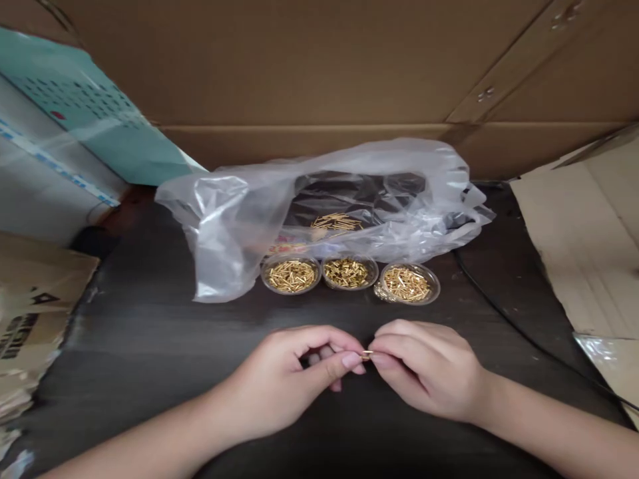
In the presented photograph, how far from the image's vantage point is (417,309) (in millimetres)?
281

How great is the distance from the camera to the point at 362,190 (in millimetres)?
373

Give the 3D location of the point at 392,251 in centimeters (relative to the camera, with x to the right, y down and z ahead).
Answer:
(9.8, 2.2, 29.4)

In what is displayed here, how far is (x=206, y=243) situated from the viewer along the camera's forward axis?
0.13 metres

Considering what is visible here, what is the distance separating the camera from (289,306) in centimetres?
27.0

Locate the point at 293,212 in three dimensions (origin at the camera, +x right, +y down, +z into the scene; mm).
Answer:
(-42, -58, 347)

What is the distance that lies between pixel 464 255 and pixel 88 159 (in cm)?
60.2

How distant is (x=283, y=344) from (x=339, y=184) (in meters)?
0.31

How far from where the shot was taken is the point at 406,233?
0.30 metres

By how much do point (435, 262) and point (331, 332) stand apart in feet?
0.75

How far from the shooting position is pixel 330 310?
271mm

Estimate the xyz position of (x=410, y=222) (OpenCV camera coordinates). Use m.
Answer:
(0.133, -0.033, 0.321)

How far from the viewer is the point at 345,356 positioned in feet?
0.59

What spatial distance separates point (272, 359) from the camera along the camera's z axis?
167mm

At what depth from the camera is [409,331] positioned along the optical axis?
6.87 inches

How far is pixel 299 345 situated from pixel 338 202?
27.8 cm
